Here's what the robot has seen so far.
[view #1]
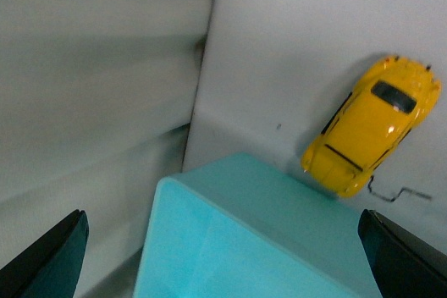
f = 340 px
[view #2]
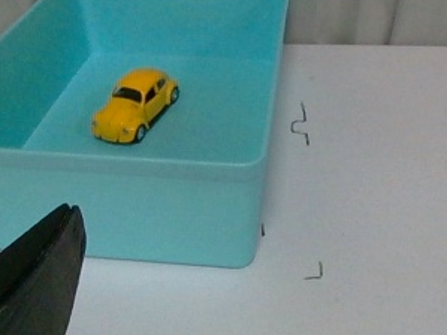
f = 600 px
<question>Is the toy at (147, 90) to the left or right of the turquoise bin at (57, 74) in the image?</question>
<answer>right</answer>
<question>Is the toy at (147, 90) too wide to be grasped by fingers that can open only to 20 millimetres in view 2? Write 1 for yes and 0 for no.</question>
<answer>1</answer>
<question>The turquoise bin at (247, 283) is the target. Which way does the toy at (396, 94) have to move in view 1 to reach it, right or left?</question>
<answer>left</answer>
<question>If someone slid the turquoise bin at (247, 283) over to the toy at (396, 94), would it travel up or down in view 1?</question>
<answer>up</answer>
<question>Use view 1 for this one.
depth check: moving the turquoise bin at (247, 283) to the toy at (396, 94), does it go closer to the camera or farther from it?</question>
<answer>closer</answer>
